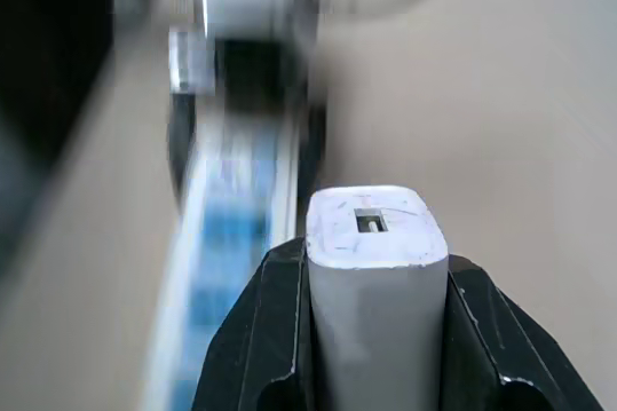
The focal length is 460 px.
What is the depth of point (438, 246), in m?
0.07
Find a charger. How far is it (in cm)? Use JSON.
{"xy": [373, 285], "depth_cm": 6.7}
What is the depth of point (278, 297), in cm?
7.1
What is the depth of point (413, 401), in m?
0.07
